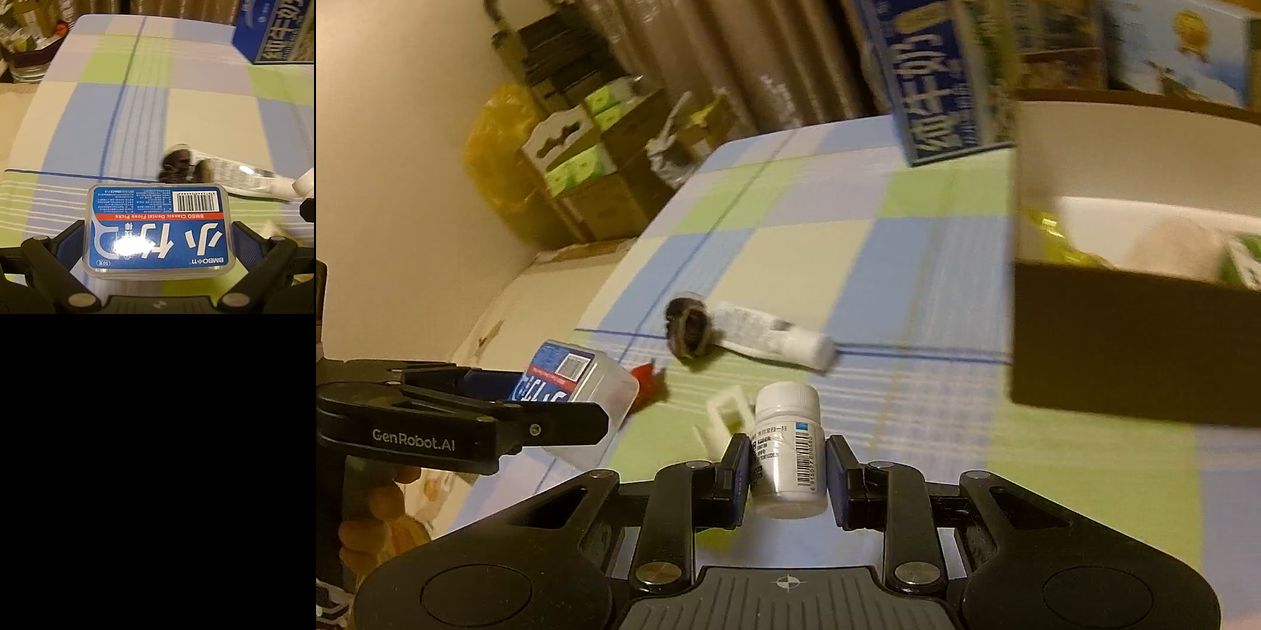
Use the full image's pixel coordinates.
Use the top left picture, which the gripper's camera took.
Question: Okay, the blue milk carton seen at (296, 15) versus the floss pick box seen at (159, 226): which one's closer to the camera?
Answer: The floss pick box.

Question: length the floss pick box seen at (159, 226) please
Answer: 8.0cm.

